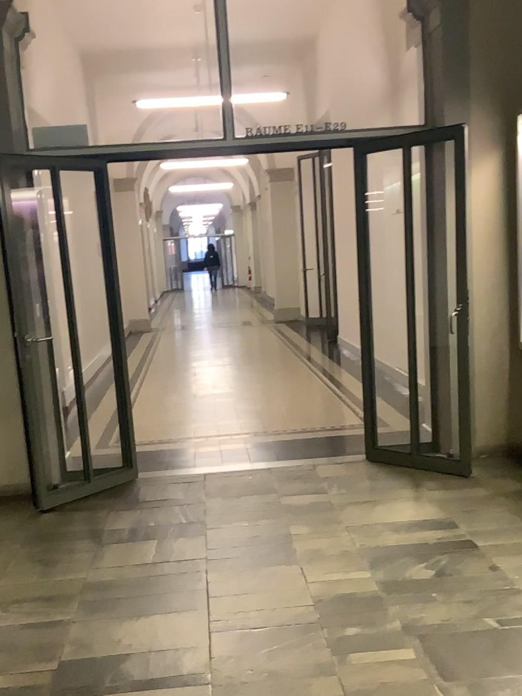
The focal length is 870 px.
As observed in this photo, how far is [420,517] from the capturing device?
15.6 feet

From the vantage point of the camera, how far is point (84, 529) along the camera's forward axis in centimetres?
485

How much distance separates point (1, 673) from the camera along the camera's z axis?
319 cm

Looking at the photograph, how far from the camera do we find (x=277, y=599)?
3751 millimetres

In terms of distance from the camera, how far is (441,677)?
9.77 feet

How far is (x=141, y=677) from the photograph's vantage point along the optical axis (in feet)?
10.2

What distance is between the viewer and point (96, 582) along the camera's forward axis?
4050 millimetres
